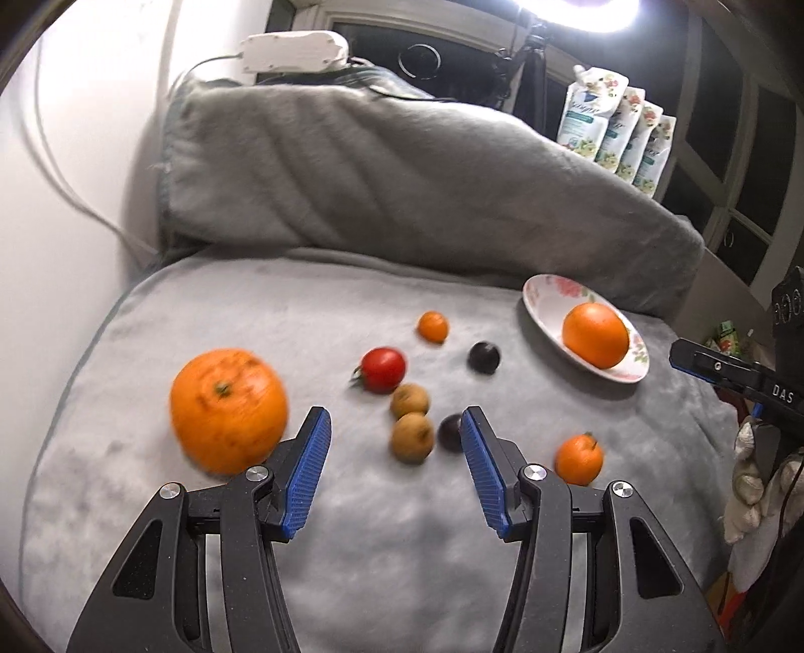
### Is a leftward sweep from the image centre the one that risks meeting the large rough orange at (x=227, y=398)?
(A) yes
(B) no
(A) yes

### Suppose a toss meant for the red tomato at (x=381, y=370) hit the large rough orange at (x=227, y=398) instead. Did it go wide to the right or left of the target, as seen by the camera?
(A) left
(B) right
(A) left

### If a sensor reports each object's distance from the lens in meters, which reading would be higher, the large rough orange at (x=227, y=398) or the dark fruit at (x=484, y=356)?
(A) the dark fruit
(B) the large rough orange
(A) the dark fruit

### Leaving out the nearer of the large rough orange at (x=227, y=398) and the dark fruit at (x=484, y=356) to the camera, is the large rough orange at (x=227, y=398) the one left?
(A) no
(B) yes
(A) no

